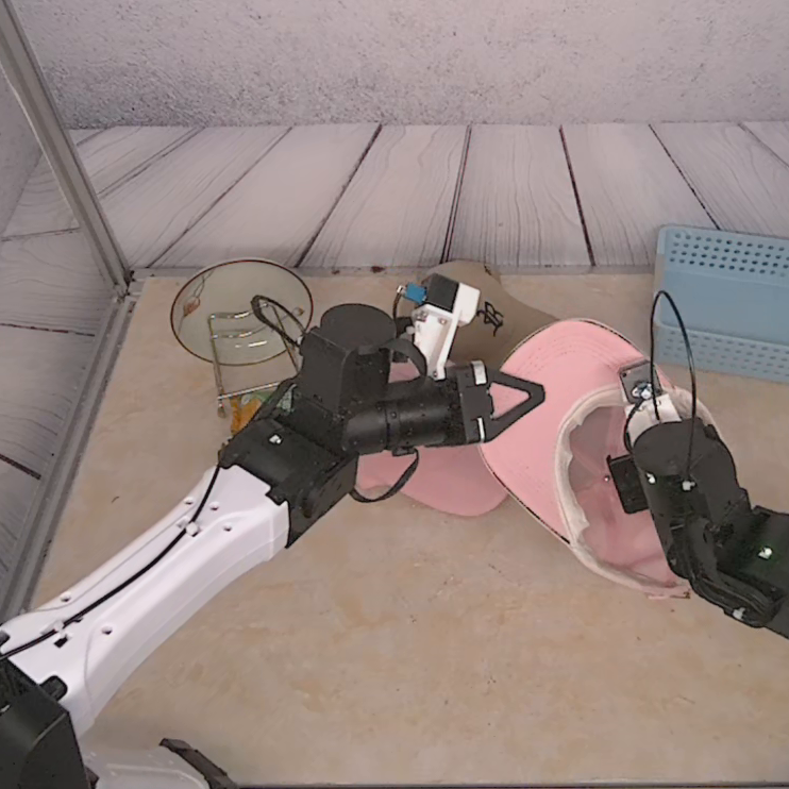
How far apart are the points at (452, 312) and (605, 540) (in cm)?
28.7
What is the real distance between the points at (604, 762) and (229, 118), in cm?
88.5
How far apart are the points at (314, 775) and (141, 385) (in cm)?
56.7
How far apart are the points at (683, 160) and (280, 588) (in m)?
0.773
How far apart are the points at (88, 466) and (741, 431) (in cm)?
84.9
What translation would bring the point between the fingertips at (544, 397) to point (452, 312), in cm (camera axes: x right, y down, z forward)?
-8.2, -7.5, -3.2
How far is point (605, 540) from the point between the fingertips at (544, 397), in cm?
17.7
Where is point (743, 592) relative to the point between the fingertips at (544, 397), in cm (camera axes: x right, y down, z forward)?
12.7, 12.9, -13.8
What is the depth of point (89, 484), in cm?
100.3
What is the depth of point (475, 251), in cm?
125.3
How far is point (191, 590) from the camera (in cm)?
49.6
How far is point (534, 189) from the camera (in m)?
1.156
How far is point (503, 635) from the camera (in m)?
0.878
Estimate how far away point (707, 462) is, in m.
0.584
